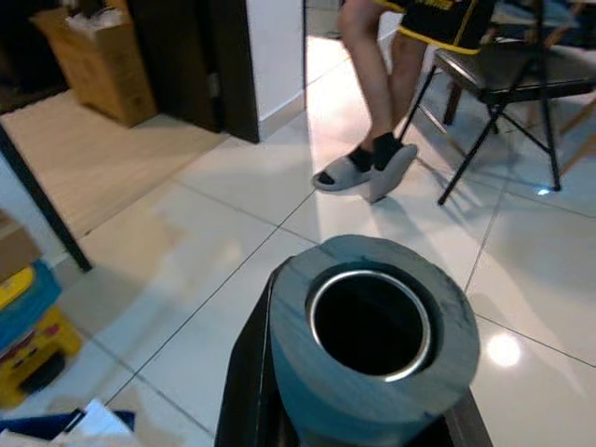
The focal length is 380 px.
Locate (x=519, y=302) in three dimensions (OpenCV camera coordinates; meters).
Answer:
(0.600, 0.231, 1.011)

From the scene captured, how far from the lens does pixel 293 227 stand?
1.232m

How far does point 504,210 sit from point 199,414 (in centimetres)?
113.3

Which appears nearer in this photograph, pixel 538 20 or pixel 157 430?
pixel 157 430

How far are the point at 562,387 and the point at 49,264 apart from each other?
1.298m

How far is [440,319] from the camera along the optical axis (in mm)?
62

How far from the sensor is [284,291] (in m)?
0.063

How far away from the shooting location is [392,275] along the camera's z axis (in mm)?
66

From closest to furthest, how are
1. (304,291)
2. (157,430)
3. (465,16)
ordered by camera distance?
1. (304,291)
2. (157,430)
3. (465,16)

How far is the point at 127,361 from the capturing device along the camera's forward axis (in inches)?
35.05

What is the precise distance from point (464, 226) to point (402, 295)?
1.280 m

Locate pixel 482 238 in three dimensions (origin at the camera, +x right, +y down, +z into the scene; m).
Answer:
(0.587, 0.068, 1.187)

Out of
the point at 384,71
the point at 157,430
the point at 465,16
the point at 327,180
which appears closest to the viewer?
the point at 157,430

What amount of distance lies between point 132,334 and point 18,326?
264 millimetres

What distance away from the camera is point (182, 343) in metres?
0.925

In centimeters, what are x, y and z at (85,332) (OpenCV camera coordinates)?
(-54.0, 29.2, 93.6)

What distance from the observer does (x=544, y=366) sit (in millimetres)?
882

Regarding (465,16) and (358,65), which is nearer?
(465,16)

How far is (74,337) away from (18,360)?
0.391 ft

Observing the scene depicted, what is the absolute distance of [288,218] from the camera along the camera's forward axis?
1.264 meters

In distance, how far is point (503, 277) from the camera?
1.072 metres
